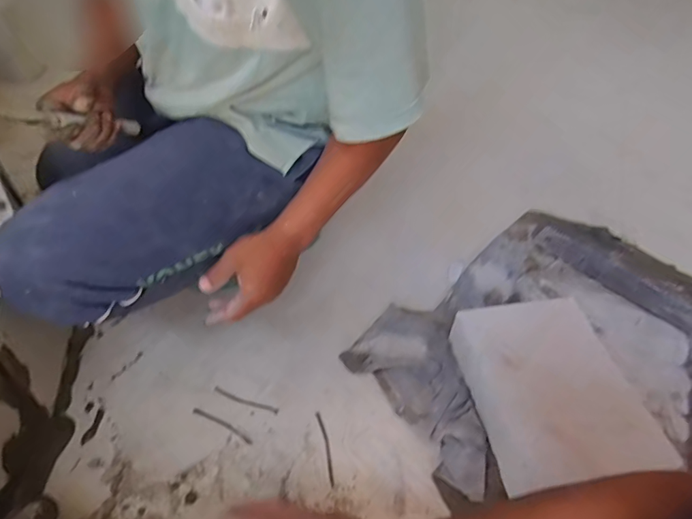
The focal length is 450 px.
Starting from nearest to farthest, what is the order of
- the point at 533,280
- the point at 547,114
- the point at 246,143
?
the point at 246,143, the point at 533,280, the point at 547,114

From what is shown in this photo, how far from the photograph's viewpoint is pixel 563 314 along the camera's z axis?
0.699 m

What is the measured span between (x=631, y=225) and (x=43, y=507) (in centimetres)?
120.0

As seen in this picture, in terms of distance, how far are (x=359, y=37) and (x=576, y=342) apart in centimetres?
51.8

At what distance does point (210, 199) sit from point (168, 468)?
0.356m

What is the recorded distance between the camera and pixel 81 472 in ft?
1.929

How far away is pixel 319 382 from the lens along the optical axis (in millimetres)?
681

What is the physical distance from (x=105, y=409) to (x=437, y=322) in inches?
20.61

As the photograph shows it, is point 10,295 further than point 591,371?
No

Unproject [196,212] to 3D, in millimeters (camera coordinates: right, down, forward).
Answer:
(-182, -58, 552)

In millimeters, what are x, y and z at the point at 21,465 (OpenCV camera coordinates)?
(-405, 257, 566)

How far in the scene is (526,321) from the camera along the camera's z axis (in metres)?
0.681

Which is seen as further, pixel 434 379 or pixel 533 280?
pixel 533 280

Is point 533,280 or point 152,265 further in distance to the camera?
point 533,280

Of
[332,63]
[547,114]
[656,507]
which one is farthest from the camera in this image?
[547,114]

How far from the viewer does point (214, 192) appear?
56.3 centimetres

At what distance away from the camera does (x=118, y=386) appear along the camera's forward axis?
0.673 m

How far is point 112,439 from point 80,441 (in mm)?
42

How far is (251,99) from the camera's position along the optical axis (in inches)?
23.09

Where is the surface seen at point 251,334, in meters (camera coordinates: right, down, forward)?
(-0.154, 0.121, 0.739)

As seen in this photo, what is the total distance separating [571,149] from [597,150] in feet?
0.250

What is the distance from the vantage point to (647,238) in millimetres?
1045

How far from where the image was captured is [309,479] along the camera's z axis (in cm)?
59.9
